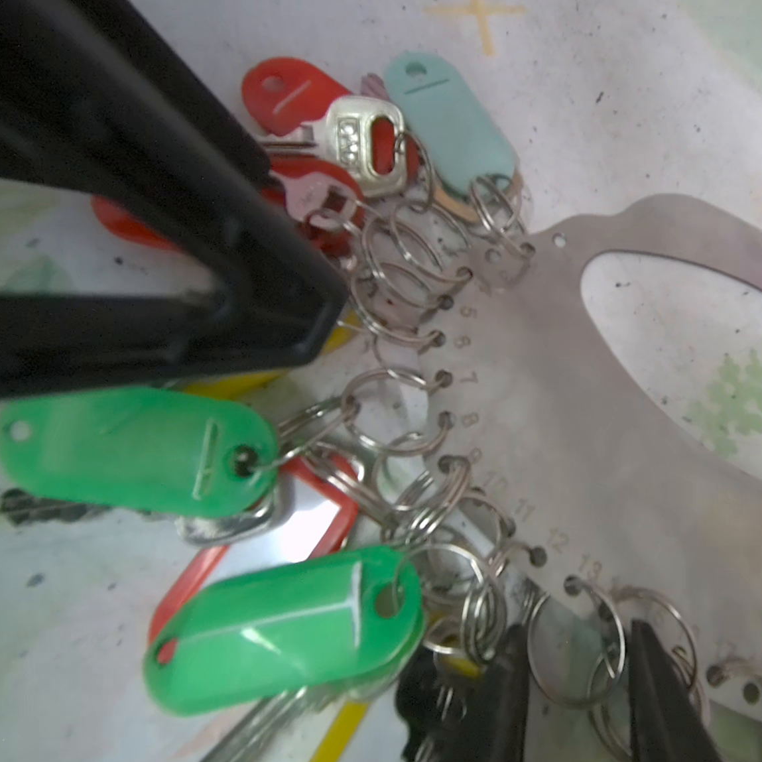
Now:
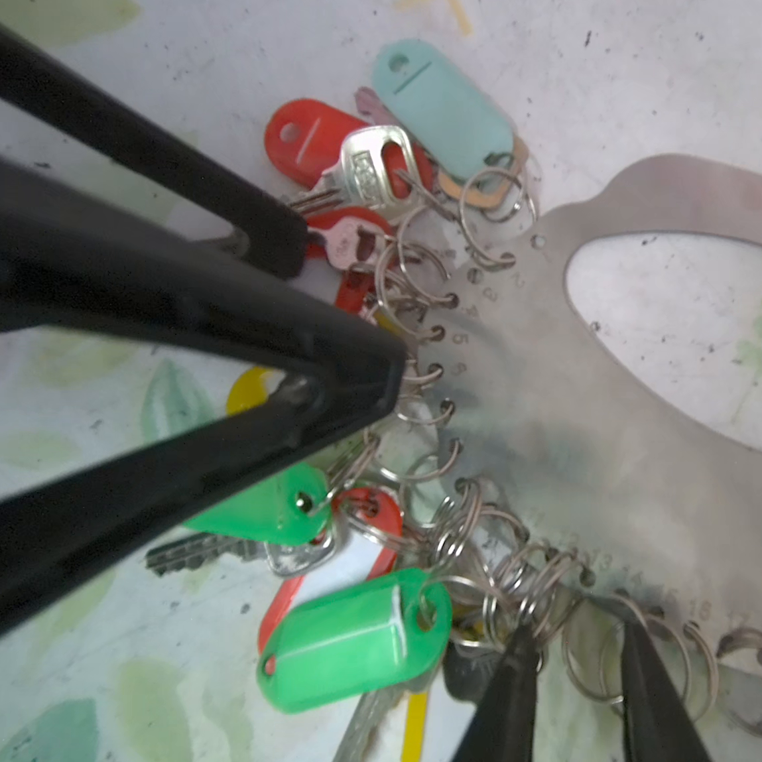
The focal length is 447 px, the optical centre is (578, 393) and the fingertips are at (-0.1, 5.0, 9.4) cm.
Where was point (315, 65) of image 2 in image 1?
[328, 31]
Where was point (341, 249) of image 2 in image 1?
[304, 200]
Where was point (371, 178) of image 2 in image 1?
[353, 146]
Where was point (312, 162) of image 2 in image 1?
[291, 115]
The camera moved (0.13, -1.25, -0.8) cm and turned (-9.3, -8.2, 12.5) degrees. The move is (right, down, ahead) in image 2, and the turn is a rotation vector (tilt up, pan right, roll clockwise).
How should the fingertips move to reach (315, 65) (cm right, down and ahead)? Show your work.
Same point in image 1: (328, 31)
Lens distortion: small
With the camera's turn undone = (328, 31) rotated by (9.3, 8.2, -12.5) degrees = (295, -4)
Disparity in y = -4 - 65 = -69 px
Pixels from centre = -4 - 393 = -397 px
Depth = (focal length × move down - pixels from centre × move ahead) / disparity = (447 × (-1.25) - (-397) × (-0.8)) / (-69) = (-558.75 - 317.6) / (-69) = -876.35 / (-69) = 12.7 cm
Right of the camera ≈ -7.5 cm
Down from the camera ≈ -8.7 cm
Offset = (right, down, depth) - fingertips = (-7.5, -8.7, 12.7) - (-0.1, 5.0, 9.4) = (-7.4, -13.7, 3.3) cm
If I closed now, would that point be between the fingertips? no
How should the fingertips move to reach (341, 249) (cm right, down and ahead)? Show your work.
Same point in image 1: (304, 200)
Lens distortion: small
With the camera's turn undone = (304, 200) rotated by (9.3, 8.2, -12.5) degrees = (328, 187)
Disparity in y = 187 - 249 = -62 px
Pixels from centre = 187 - 393 = -206 px
Depth = (focal length × move down - pixels from centre × move ahead) / disparity = (447 × (-1.25) - (-206) × (-0.8)) / (-62) = (-558.75 - 164.8) / (-62) = -723.55 / (-62) = 11.7 cm
Right of the camera ≈ -6.2 cm
Down from the camera ≈ -3.6 cm
Offset = (right, down, depth) - fingertips = (-6.2, -3.6, 11.7) - (-0.1, 5.0, 9.4) = (-6.1, -8.6, 2.3) cm
If I closed now, would that point be between the fingertips? no
